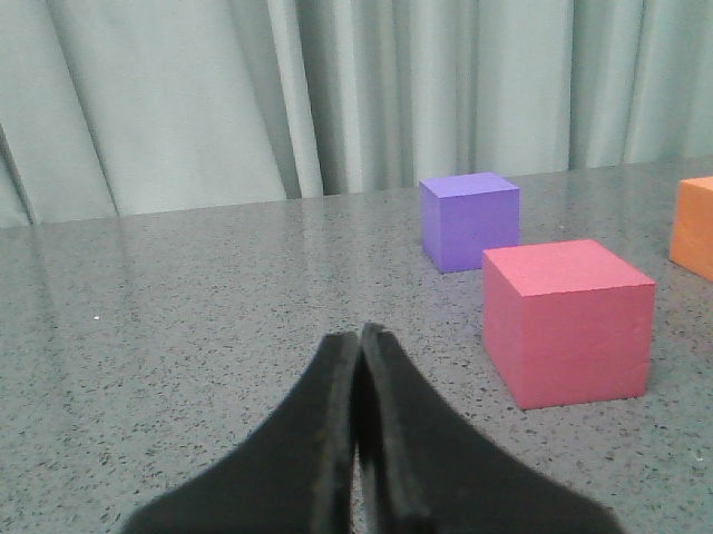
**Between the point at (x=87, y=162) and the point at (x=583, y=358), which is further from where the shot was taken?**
Probably the point at (x=87, y=162).

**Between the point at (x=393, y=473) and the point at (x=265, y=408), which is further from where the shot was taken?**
Probably the point at (x=265, y=408).

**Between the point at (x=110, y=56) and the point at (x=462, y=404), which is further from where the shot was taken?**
Probably the point at (x=110, y=56).

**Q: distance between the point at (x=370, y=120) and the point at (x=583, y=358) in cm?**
Straight line: 45.4cm.

